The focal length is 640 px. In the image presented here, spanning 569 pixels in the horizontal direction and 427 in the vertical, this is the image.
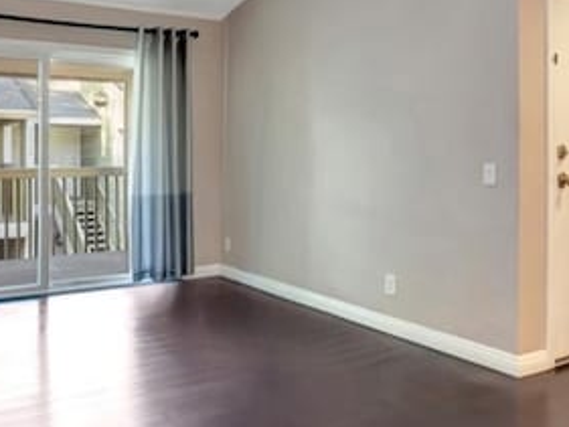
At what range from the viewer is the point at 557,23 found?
3.53 metres

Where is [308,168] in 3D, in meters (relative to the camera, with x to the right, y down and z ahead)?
(0.17, -0.33, 4.91)

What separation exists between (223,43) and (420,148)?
2757mm

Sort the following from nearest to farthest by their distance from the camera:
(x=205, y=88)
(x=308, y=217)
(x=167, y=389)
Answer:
(x=167, y=389)
(x=308, y=217)
(x=205, y=88)

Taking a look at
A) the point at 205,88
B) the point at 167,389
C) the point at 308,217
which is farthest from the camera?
the point at 205,88

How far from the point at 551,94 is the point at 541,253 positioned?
0.84 metres

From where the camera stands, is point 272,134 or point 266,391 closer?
point 266,391

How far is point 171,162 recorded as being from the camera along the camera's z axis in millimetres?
5653

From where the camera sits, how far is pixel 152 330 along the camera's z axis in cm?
414

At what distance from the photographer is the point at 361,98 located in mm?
4354

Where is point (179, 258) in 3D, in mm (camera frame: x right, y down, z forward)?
(-967, 407, 5742)

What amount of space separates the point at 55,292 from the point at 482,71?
3.68m

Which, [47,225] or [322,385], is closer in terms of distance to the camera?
[322,385]

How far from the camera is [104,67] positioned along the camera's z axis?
562 centimetres

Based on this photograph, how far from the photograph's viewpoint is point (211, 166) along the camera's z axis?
5.99m

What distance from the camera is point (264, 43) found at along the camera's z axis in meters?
5.39

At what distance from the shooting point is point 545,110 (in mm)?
3473

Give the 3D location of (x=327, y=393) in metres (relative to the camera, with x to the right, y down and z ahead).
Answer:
(0.20, 0.87, 3.10)

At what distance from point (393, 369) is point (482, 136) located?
1333 millimetres

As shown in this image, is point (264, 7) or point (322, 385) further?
point (264, 7)

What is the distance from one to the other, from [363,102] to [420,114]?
1.74ft

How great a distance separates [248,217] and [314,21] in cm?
179

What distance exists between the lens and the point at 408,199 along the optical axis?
402 cm
